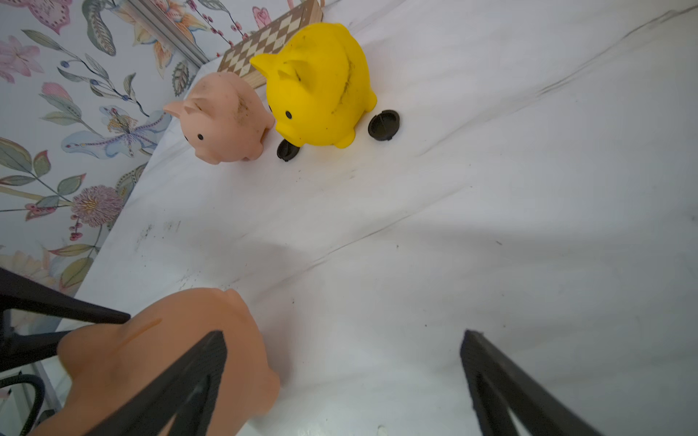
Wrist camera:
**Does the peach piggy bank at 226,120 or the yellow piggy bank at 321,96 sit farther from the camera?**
the peach piggy bank

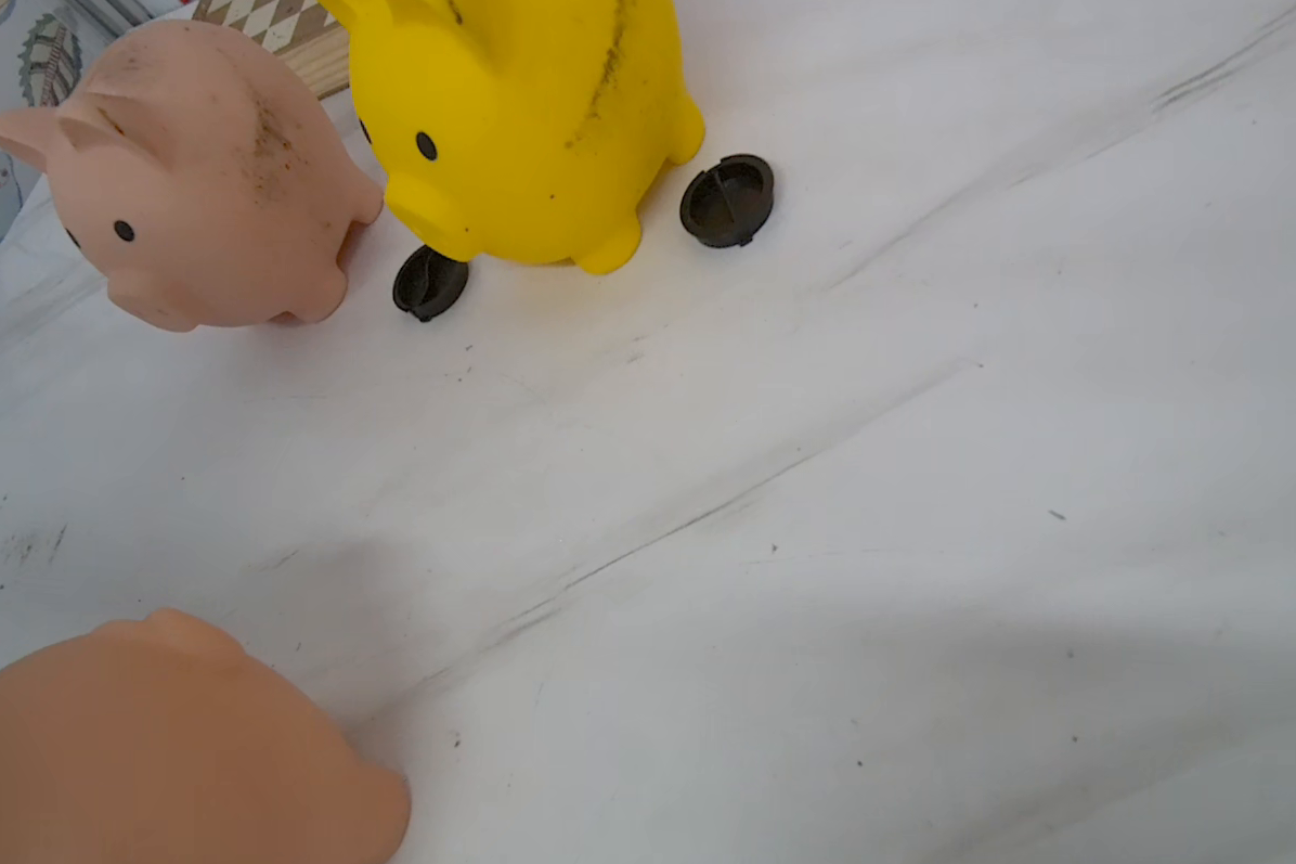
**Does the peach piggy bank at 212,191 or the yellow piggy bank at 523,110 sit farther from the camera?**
the peach piggy bank

